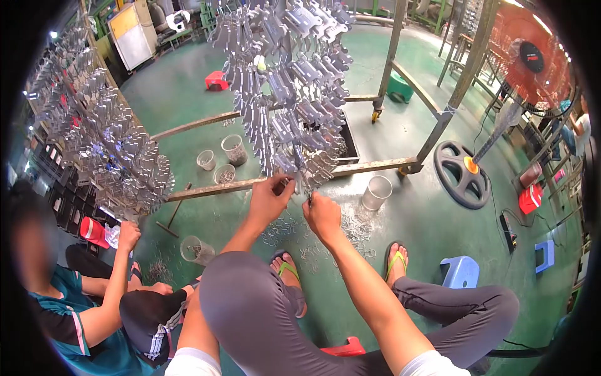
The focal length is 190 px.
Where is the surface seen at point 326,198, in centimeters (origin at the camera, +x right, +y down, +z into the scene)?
(5.6, 3.1, 47.0)

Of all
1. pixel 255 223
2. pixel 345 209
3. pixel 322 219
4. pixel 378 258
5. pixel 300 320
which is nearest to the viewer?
pixel 255 223

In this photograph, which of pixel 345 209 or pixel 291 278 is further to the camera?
pixel 345 209

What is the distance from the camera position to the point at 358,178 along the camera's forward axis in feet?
3.026

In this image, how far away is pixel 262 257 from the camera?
70.8cm

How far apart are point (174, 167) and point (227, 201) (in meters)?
0.483

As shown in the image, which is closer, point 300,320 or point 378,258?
point 300,320

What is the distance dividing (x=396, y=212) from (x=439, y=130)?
1.338 feet

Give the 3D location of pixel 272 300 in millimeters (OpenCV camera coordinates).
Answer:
(-39, 143, 208)

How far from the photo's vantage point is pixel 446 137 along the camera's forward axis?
3.298 feet

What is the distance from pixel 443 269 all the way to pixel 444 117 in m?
0.650

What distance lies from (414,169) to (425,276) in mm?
494

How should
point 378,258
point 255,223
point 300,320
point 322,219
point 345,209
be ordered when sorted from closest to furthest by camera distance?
point 255,223, point 322,219, point 300,320, point 378,258, point 345,209

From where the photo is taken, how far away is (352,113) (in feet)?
3.632

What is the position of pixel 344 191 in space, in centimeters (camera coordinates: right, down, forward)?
(18.8, 2.6, 87.0)

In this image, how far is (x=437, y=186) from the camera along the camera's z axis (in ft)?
2.802

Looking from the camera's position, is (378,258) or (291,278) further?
(378,258)

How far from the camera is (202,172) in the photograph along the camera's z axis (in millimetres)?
955

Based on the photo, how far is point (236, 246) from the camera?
378 mm

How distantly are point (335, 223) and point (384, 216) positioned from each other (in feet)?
1.471

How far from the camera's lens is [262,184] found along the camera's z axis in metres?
0.402

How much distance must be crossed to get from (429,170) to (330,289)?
2.689 feet

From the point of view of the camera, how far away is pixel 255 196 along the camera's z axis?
0.405 m
